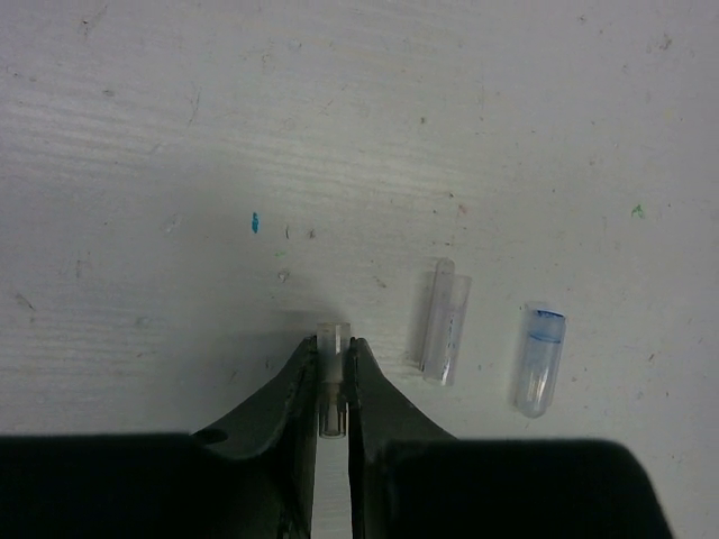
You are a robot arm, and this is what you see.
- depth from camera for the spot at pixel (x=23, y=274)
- I'd say 12.2 cm.
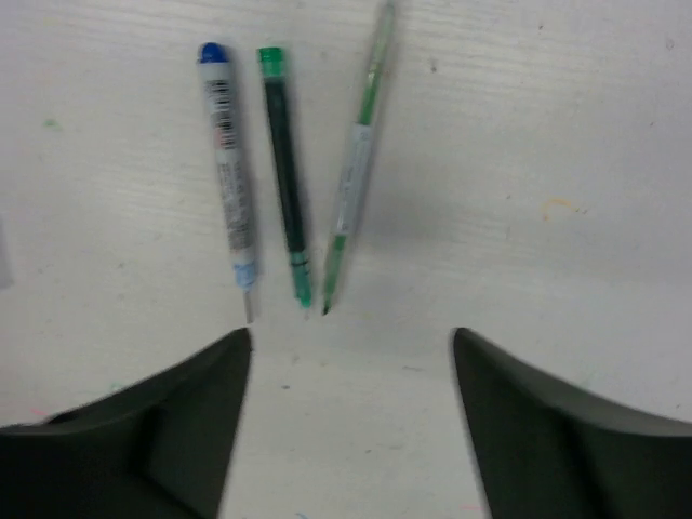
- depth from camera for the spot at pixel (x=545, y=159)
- I'd say 18.1 cm.
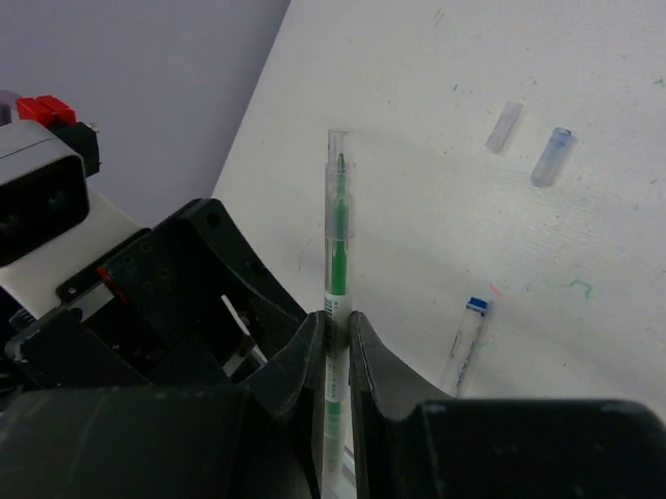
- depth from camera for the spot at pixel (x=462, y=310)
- I'd say 33.4 cm.
